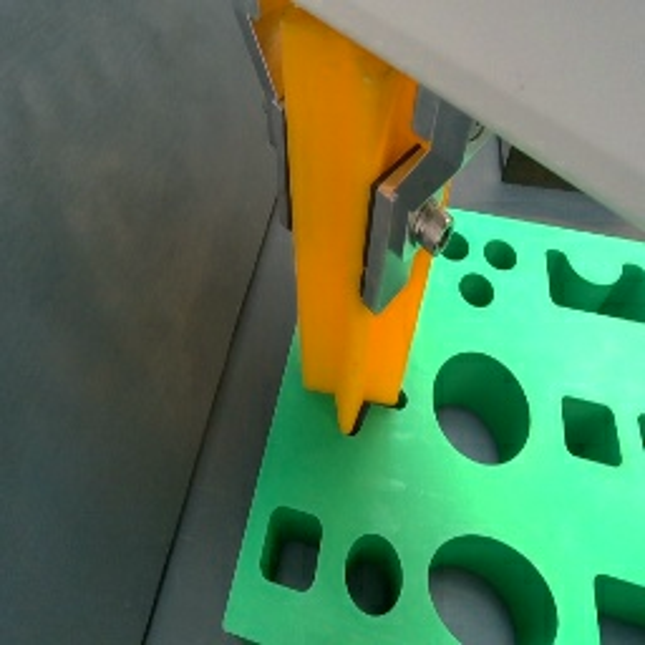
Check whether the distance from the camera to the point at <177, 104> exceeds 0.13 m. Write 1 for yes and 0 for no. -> 1
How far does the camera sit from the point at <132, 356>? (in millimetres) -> 240 mm
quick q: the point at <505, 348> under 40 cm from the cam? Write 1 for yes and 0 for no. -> 1
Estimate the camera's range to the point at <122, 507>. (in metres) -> 0.219 m
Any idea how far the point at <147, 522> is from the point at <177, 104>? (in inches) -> 9.0 in
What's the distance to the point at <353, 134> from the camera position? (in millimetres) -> 111 mm
